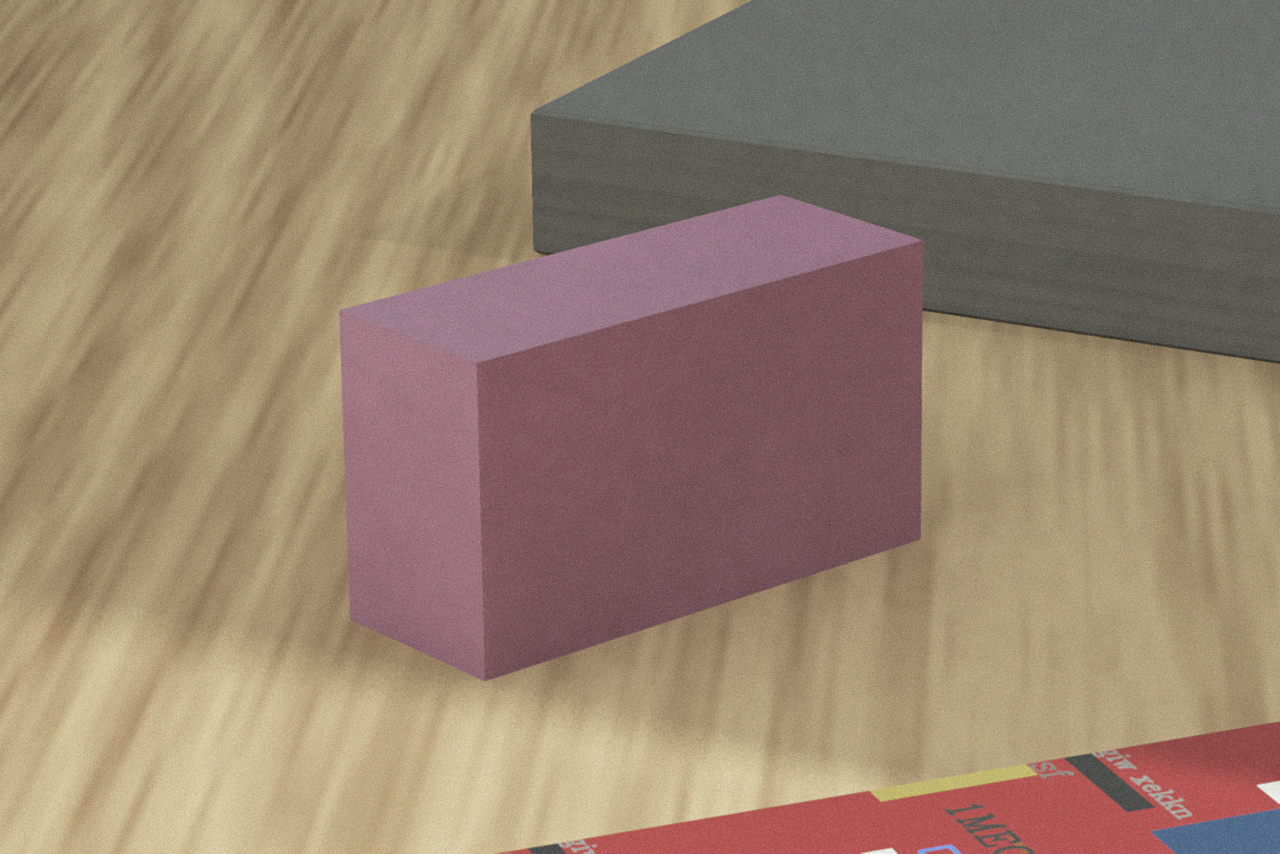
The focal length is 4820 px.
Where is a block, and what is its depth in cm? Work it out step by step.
Pixel: (630, 431)
Endpoints: (346, 512), (921, 362)
Apparent size = sqrt((921 - 346)^2 + (512 - 362)^2) = 594 px
Actual size: about 9.2 cm
Distance = focal length * actual size / apparent size = 4820 * 9.2 / 594 = 74.7 cm
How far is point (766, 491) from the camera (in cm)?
71.5
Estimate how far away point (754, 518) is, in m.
0.715
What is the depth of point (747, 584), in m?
0.717
